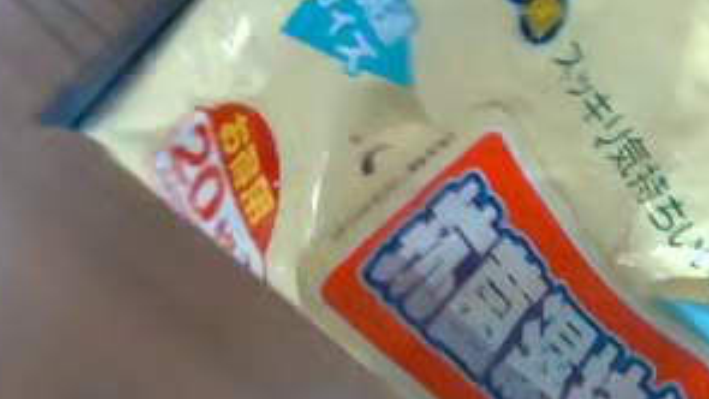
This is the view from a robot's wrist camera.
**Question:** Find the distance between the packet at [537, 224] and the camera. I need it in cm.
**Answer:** Approx. 14.4 centimetres.

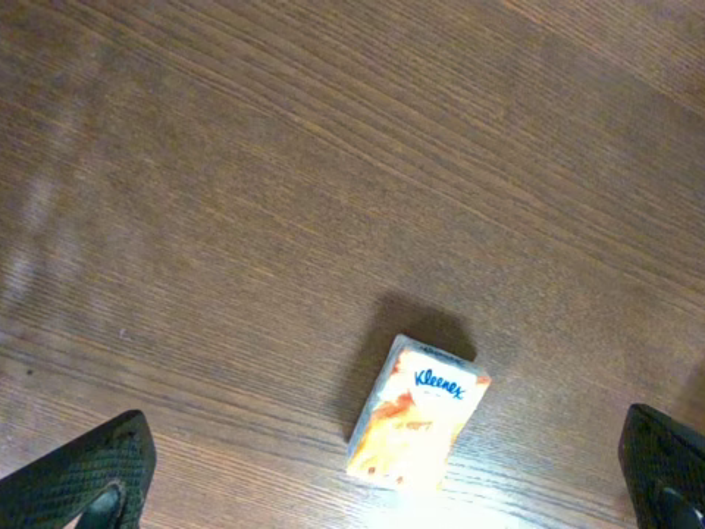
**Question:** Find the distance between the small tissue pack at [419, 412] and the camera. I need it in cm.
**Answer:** Approx. 23.7 centimetres.

